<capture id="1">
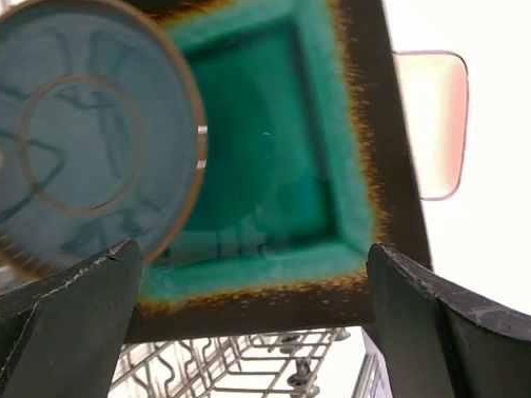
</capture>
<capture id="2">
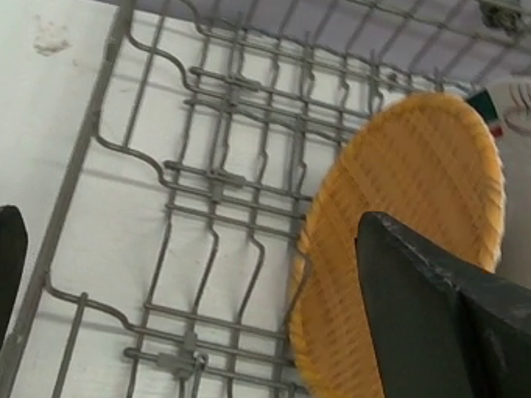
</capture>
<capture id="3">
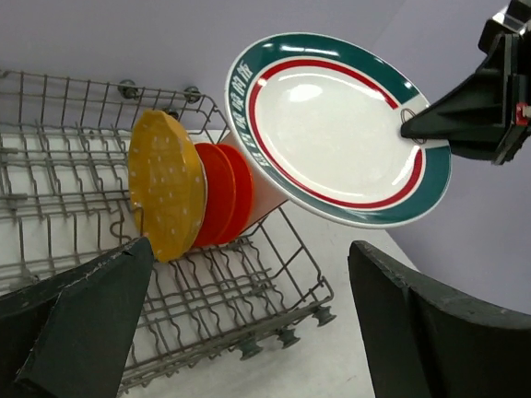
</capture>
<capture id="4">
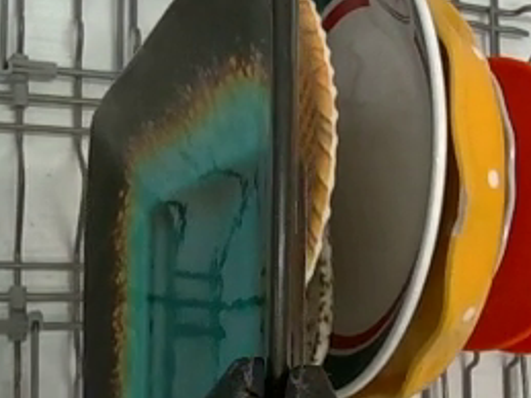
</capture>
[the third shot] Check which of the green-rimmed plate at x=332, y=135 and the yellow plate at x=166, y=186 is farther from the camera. The yellow plate
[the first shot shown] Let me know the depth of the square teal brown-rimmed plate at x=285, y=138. 22.4 centimeters
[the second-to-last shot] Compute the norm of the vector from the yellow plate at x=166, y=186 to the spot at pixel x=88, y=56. 24.8 centimeters
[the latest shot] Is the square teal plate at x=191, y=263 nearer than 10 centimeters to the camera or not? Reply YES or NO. NO
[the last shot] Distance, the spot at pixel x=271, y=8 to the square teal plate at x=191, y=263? 7.0 centimeters
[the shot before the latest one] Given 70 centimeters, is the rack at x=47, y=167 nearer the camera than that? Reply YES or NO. YES
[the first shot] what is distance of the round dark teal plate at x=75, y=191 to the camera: 20.2 centimeters
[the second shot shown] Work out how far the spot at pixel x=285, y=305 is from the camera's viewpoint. 40.6 centimeters
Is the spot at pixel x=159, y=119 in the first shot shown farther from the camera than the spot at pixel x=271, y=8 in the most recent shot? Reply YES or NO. YES
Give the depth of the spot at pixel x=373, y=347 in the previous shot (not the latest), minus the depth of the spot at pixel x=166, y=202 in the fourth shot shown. -10.8 centimeters
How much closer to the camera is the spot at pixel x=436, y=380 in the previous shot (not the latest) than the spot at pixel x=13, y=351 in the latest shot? 32.6 centimeters
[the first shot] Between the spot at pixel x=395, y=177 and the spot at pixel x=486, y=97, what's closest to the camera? The spot at pixel x=395, y=177
